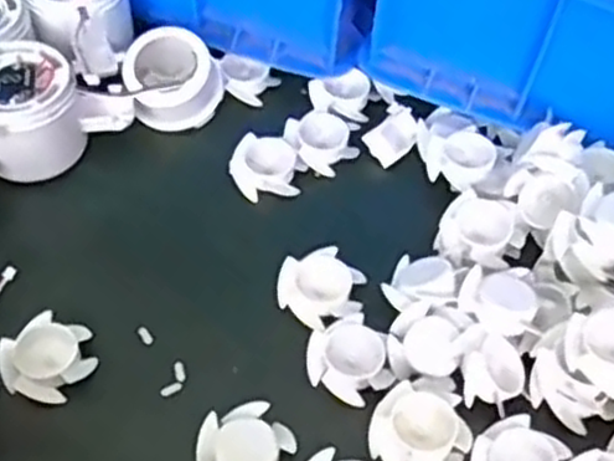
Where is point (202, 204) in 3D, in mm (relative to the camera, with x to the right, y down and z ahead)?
(-56, -14, 461)

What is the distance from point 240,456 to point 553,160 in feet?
0.696

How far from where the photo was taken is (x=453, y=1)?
1.430 feet

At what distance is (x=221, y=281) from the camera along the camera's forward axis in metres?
0.427

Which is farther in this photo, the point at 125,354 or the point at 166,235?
the point at 166,235

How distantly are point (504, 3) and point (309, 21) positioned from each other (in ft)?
0.400

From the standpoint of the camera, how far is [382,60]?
47.4 cm

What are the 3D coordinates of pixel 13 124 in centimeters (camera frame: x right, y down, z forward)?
(-14.5, -5.2, 42.2)

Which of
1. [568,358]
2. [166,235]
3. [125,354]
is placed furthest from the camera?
[166,235]

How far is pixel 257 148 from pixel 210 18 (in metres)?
0.099

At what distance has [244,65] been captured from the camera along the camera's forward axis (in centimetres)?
50.2

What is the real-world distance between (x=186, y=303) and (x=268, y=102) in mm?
143

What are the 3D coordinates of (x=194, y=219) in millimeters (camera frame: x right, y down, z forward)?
(-60, -6, 455)

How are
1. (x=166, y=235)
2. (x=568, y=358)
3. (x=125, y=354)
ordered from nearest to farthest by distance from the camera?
(x=568, y=358), (x=125, y=354), (x=166, y=235)

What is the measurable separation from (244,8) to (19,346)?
0.237 m

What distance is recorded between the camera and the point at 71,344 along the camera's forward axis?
15.13 inches

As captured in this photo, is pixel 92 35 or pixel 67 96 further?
pixel 92 35

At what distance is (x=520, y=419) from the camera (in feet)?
1.215

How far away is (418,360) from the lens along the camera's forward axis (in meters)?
0.386

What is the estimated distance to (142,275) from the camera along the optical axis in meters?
0.427

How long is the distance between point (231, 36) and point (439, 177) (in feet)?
0.500

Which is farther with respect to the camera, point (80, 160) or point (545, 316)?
point (80, 160)

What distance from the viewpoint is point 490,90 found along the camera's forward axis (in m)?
0.458
